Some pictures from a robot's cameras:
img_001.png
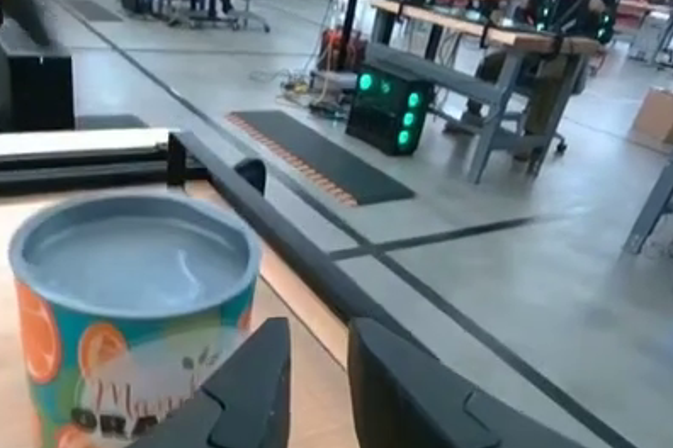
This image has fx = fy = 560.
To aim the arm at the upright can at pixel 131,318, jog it 41 millimetres to the left and 0 millimetres up.
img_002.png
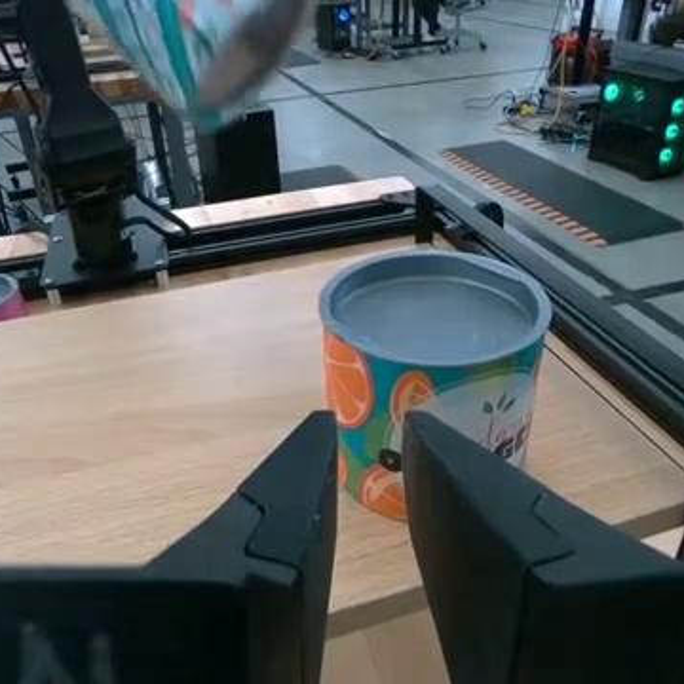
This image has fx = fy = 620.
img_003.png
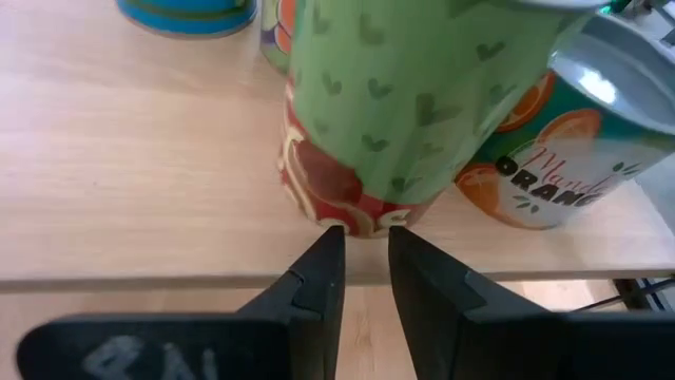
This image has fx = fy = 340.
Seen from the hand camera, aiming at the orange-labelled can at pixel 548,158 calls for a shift up.
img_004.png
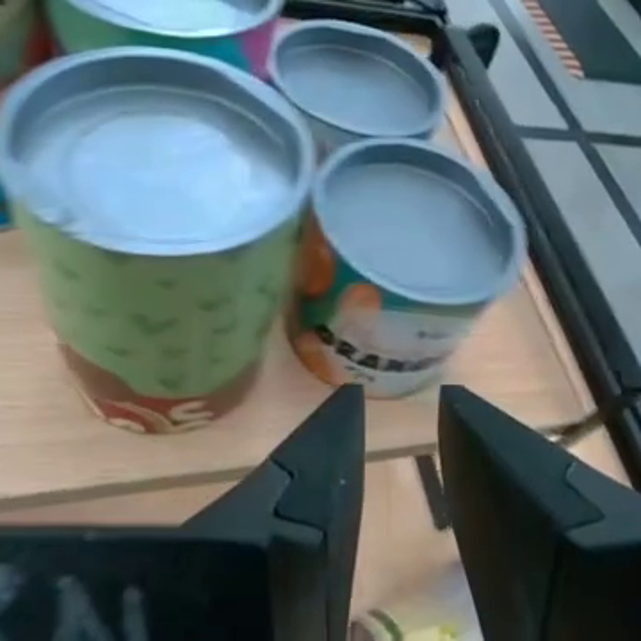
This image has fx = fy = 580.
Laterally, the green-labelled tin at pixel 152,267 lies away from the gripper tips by 47 millimetres to the left.
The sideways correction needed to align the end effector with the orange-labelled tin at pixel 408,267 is 6 millimetres to the right.
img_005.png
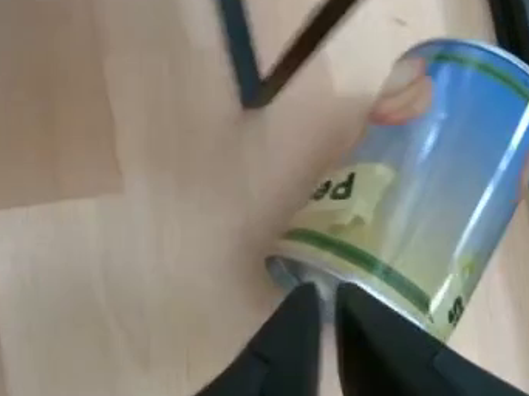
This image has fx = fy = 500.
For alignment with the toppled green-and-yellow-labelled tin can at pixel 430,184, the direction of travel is right.
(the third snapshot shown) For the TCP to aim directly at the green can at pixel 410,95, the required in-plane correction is 4 millimetres to the right and 49 millimetres up.
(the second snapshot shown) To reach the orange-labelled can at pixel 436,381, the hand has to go right.
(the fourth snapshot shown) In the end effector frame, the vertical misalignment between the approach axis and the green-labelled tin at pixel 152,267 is 27 millimetres up.
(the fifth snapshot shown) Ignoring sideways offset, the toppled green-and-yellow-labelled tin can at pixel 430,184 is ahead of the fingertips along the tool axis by 67 millimetres.
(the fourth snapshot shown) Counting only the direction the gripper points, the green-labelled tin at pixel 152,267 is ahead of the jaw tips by 8 millimetres.
